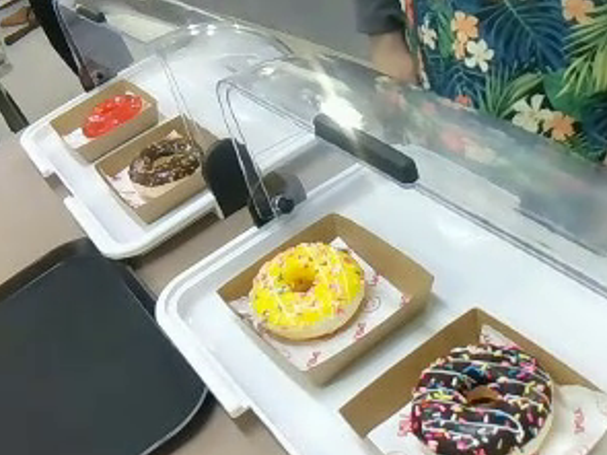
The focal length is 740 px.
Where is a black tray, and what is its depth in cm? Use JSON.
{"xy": [52, 388], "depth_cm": 64.1}
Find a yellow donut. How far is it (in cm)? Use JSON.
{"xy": [307, 293], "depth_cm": 59.8}
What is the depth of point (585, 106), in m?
0.658
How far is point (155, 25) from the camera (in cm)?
73.9
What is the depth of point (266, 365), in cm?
58.7
